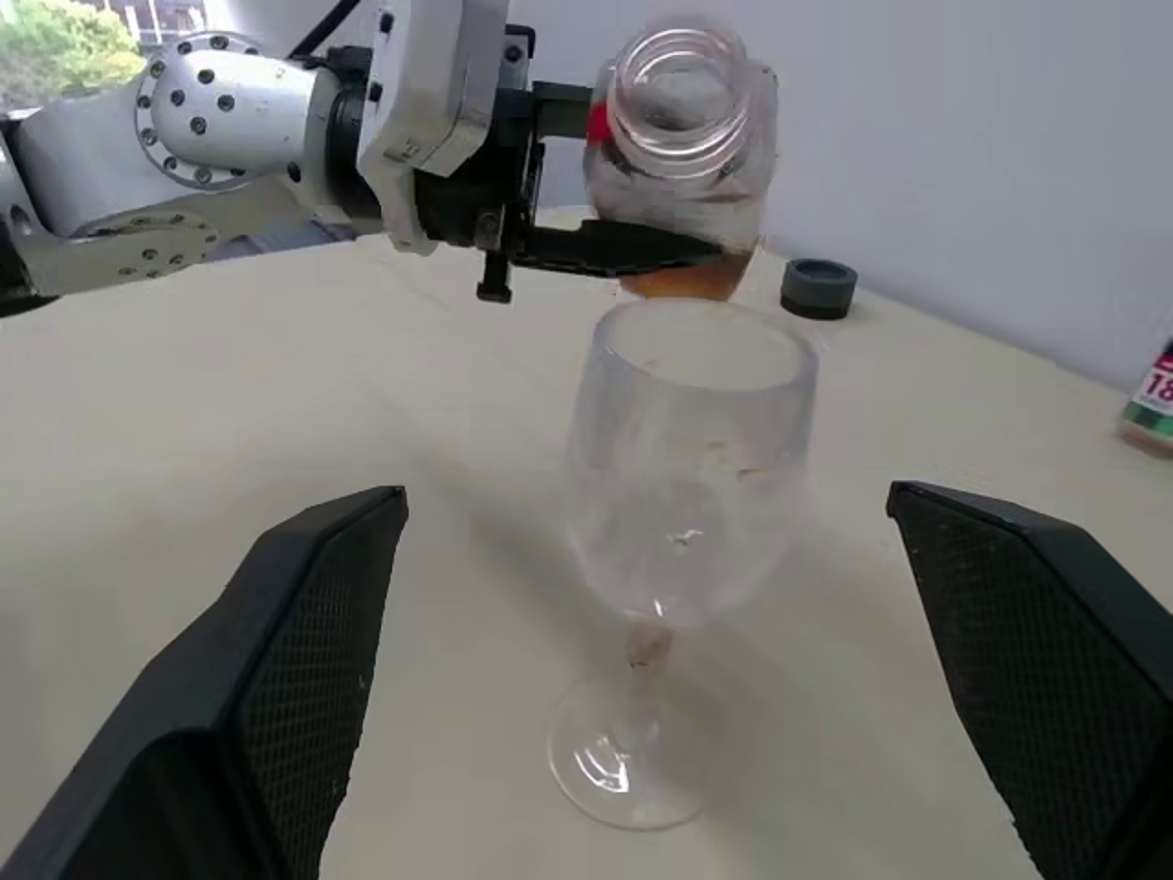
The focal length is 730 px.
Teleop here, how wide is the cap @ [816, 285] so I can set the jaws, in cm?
6.3 cm.
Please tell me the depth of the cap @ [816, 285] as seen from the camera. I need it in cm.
65.8 cm.
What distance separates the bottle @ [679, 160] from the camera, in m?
0.224 m.
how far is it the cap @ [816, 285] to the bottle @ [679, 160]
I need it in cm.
47.5 cm.
